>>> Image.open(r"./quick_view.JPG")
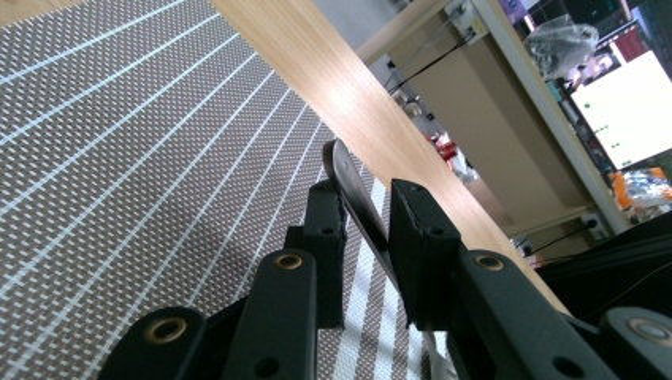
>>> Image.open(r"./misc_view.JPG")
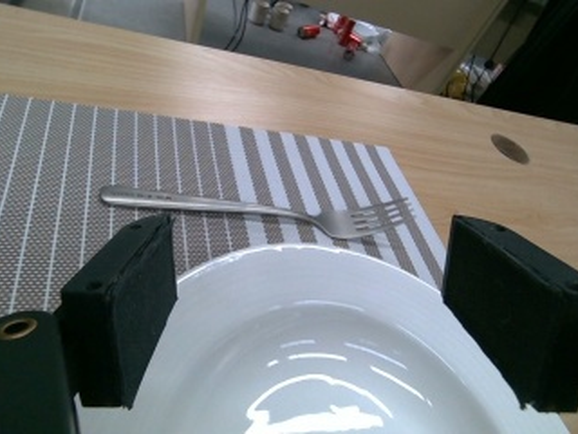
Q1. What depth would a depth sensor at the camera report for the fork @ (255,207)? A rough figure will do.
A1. about 0.25 m

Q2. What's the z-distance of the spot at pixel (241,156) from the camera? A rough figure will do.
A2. about 0.28 m

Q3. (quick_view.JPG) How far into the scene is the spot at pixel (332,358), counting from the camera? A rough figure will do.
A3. about 0.13 m

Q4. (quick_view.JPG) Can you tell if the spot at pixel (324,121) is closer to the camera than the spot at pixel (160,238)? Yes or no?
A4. no

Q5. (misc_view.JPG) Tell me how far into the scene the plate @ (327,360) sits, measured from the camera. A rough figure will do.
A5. about 0.19 m

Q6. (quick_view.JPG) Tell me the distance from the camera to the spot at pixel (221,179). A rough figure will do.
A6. about 0.13 m

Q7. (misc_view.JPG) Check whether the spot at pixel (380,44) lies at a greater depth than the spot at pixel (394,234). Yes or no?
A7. yes

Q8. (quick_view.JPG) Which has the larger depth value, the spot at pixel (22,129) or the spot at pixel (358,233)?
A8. the spot at pixel (358,233)

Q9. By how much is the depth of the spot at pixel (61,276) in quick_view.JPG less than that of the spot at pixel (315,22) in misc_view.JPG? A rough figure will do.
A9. 2.27 m

